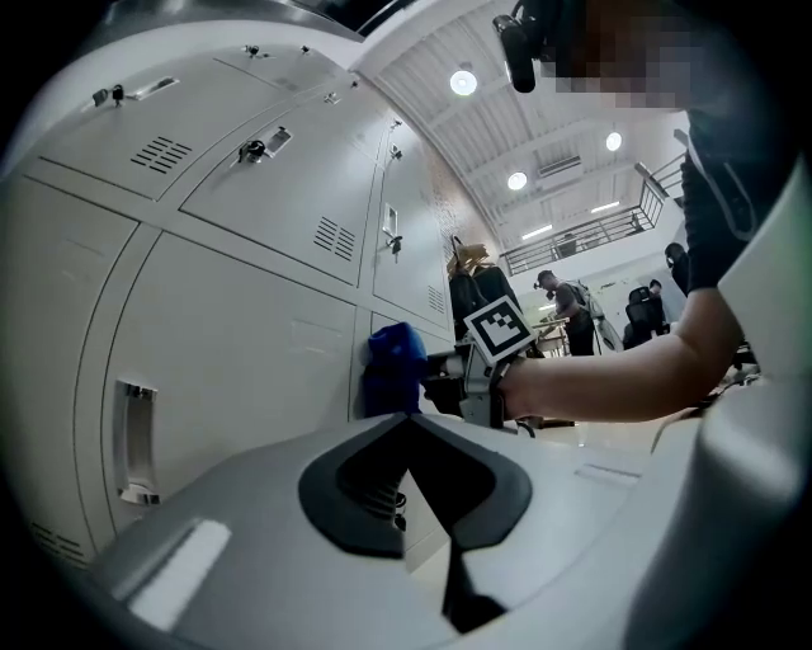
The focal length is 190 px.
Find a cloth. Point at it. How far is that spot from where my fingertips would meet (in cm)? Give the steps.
Where the fingertips would meet: pixel (418, 411), depth ≈ 11.0 cm
Cloth: pixel (393, 370), depth ≈ 24.1 cm
Forward = object depth - fingertip depth = 24.1 - 11.0 = 13.1 cm
Right of the fingertips ≈ -2.3 cm
Down from the fingertips ≈ 0.6 cm
Total distance = √(forward² + right² + down²) = √(13.1² + (-2.3)² + 0.6²) = 13.3 cm
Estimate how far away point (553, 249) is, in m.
3.896
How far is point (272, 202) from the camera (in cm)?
20.3
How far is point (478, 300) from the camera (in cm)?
118.8
